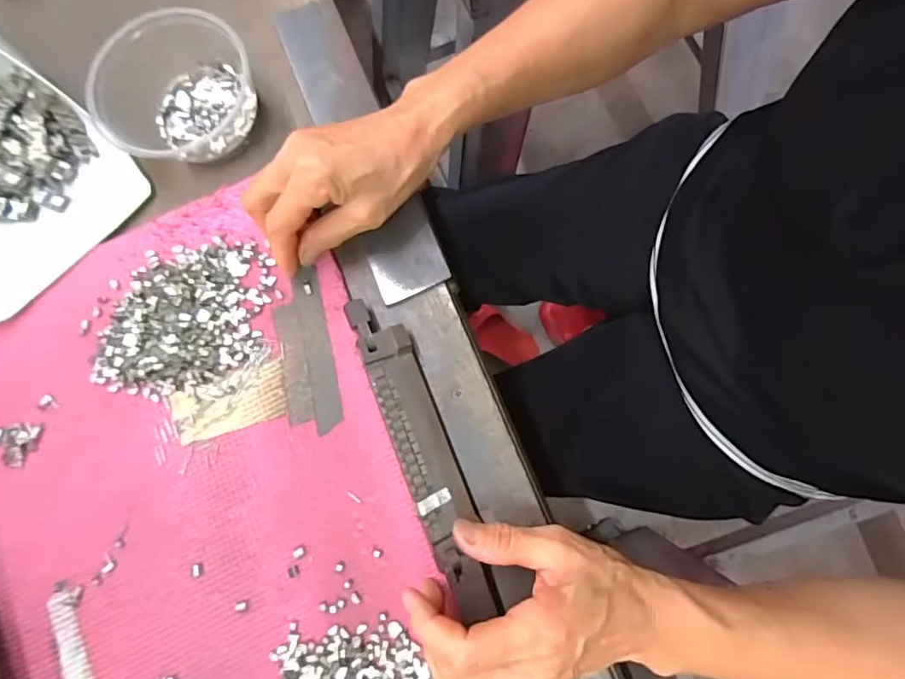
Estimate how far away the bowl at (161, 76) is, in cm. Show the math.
Edges: (85, 96), (258, 96)
Physical size ~ 12.3 cm
Size in pixels = 258 - 85 = 173 px
Focal length ~ 510 px
Depth = focal length * physical size / size in pixels = 510 * 12.3 / 173 = 36.3 cm
